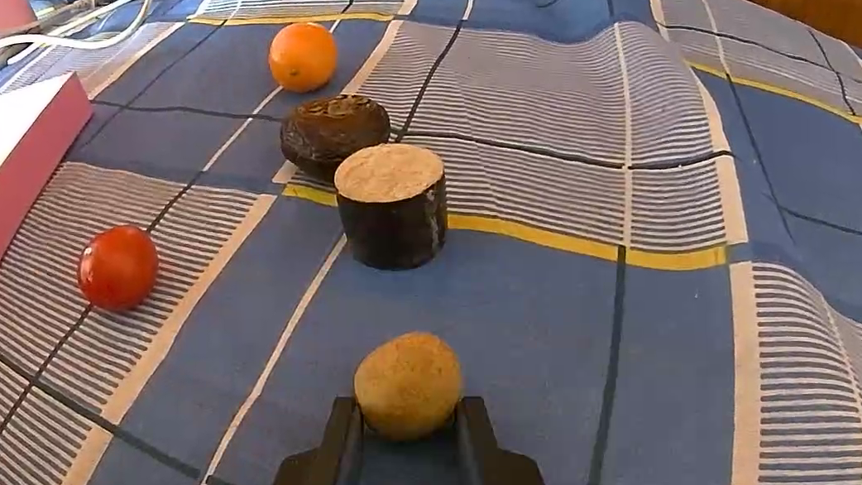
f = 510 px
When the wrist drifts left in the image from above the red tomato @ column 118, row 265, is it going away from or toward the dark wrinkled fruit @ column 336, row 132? Away from.
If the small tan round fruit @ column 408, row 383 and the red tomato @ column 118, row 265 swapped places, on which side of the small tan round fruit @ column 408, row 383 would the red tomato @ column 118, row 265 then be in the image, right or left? Right.
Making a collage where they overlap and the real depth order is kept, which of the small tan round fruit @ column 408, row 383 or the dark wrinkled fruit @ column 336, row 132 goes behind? The dark wrinkled fruit.
